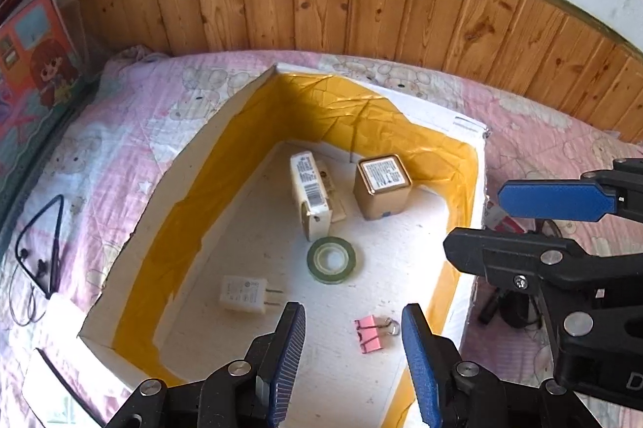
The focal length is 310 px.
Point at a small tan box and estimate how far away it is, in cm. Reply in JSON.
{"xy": [383, 185], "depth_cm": 29.1}
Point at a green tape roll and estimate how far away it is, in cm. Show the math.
Pixel: (331, 260)
Edge pixels: (307, 255), (355, 265)
Size in pixels = sqrt((355 - 307)^2 + (265 - 255)^2) = 49 px
Physical size: about 4.7 cm
Distance = focal length * physical size / size in pixels = 310 * 4.7 / 49 = 29.7 cm
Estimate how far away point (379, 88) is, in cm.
26.0
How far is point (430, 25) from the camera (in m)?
0.412
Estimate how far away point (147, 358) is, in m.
0.199
